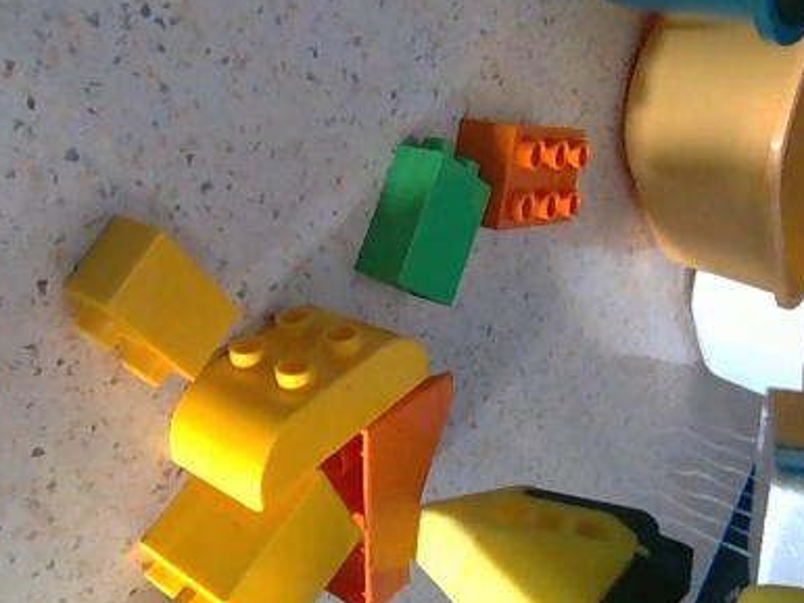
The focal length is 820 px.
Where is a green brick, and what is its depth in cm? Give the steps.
Position in the image: (435, 195)
Edges: (403, 288), (452, 146)
Span in pixels = sqrt((452 - 403)**2 + (288 - 146)**2) = 150 px
Real span ~ 4.3 cm
Distance = focal length * real span / span in pixels = 820 * 4.3 / 150 = 23.5 cm
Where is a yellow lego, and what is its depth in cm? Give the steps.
Position in the image: (138, 295)
Edges: (89, 253), (209, 353)
Span in pixels = sqrt((209 - 89)**2 + (353 - 253)**2) = 156 px
Real span ~ 3.3 cm
Distance = focal length * real span / span in pixels = 820 * 3.3 / 156 = 17.3 cm
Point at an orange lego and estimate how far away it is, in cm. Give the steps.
Position in the image: (529, 163)
Edges: (516, 226), (526, 126)
Span in pixels = sqrt((526 - 516)**2 + (226 - 126)**2) = 100 px
Real span ~ 3.0 cm
Distance = focal length * real span / span in pixels = 820 * 3.0 / 100 = 24.6 cm
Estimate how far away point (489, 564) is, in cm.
23.1
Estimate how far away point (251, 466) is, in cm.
17.7
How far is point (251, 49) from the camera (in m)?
0.181
